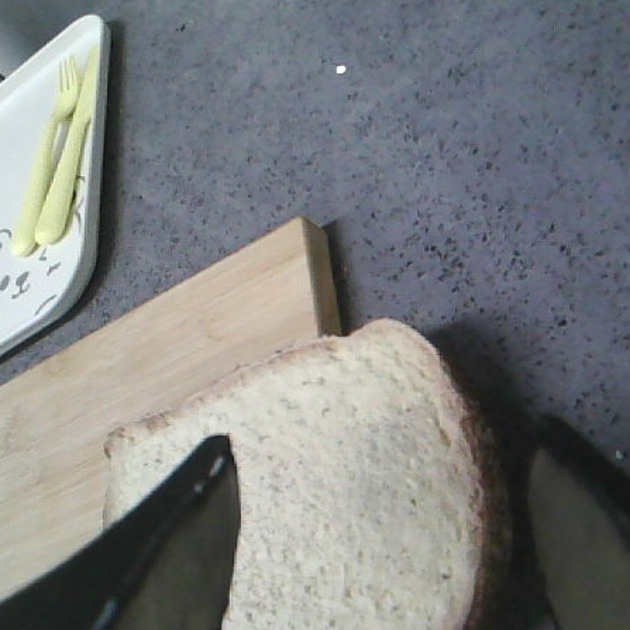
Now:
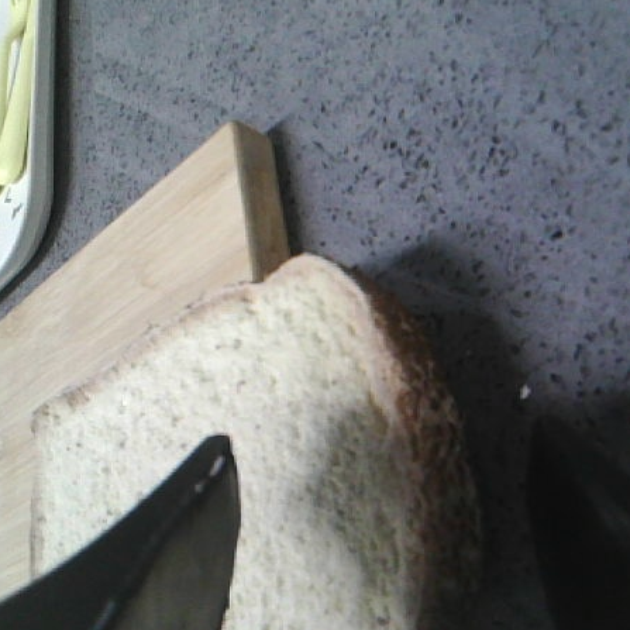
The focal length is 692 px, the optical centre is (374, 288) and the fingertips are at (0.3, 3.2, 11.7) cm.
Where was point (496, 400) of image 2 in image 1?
[514, 438]
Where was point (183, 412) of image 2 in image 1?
[271, 432]
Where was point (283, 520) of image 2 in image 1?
[364, 509]
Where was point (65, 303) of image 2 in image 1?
[122, 349]
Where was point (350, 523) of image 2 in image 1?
[420, 509]
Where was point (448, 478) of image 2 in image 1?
[494, 478]
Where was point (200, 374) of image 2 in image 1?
[287, 403]
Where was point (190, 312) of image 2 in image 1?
[280, 356]
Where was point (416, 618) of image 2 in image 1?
[475, 570]
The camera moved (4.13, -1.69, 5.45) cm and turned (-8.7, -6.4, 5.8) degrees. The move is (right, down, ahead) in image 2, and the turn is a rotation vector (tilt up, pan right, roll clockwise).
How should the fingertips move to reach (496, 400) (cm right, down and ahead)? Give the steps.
Match in image 1: (514, 438)
Lens distortion: small
With the camera's turn undone = (514, 438) rotated by (8.7, 6.4, -5.8) degrees = (602, 315)
Parallax in x = 602 - 496 = 106 px
Pixels from centre = 602 - 374 = 228 px
Depth = (focal length × move right - pixels from centre × move ahead) / parallax = (692 × 4.13 - 228 × 5.45) / 106 = (2857.96 - 1242.6) / 106 = 1615.36 / 106 = 15.2 cm
Right of the camera = (x - centre x) × depth / focal length = (496 - 374) × 15.2 / 692 = 2.7 cm
Down from the camera = (y - centre y) × depth / focal length = (400 - 288) × 15.2 / 692 = 2.5 cm
Offset = (right, down, depth) - fingertips = (2.7, 2.5, 15.2) - (0.3, 3.2, 11.7) = (2.4, -0.7, 3.5) cm
Between the fingers? no
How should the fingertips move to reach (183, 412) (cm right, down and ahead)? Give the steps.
Match in image 1: (271, 432)
Lens distortion: small
With the camera's turn undone = (271, 432) rotated by (8.7, 6.4, -5.8) degrees = (360, 330)
Parallax in x = 360 - 183 = 177 px
Pixels from centre = 360 - 374 = -14 px
Depth = (focal length × move right - pixels from centre × move ahead) / parallax = (692 × 4.13 - (-14) × 5.45) / 177 = (2857.96 - (-76.3)) / 177 = 2934.26 / 177 = 16.6 cm
Right of the camera = (x - centre x) × depth / focal length = (183 - 374) × 16.6 / 692 = -4.6 cm
Down from the camera = (y - centre y) × depth / focal length = (412 - 288) × 16.6 / 692 = 3.0 cm
Offset = (right, down, depth) - fingertips = (-4.6, 3.0, 16.6) - (0.3, 3.2, 11.7) = (-4.9, -0.2, 4.9) cm
Between the fingers? no
